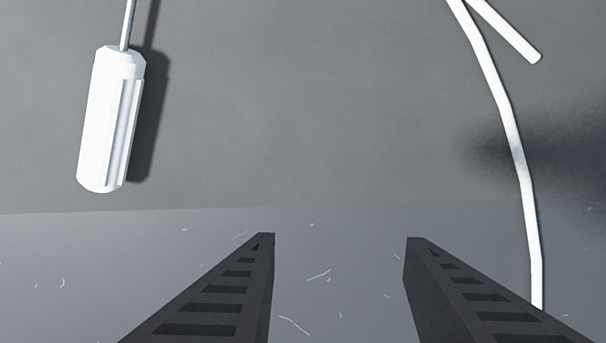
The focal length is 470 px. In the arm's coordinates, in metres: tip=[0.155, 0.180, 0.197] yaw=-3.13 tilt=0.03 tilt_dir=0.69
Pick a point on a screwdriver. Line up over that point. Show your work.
Screwdriver: pixel (111, 112)
Spot straight below the gripper: (329, 130)
Gap right in the image ~ -0.096 m
Gap up in the image ~ 0.009 m
Image right, in the arm's axes = (cos(yaw), sin(yaw)) = (cos(-3.13), sin(-3.13)) = (-1.000, -0.012)
Image up, in the arm's axes = (-sin(yaw), cos(yaw)) = (0.012, -1.000)
Move = gap right * image right + gap up * image up = -0.096 * (-1.000, -0.012) + 0.009 * (0.012, -1.000) = (0.096, -0.008) m
Goal = tip + move = (0.155, 0.180) + (0.096, -0.008) = (0.251, 0.172) m
Length of the move = sqrt(0.096**2 + (-0.008)**2) = 0.096 m
Lined up to begin with (within 0.02 m)? 0.096 >= 0.02, so no
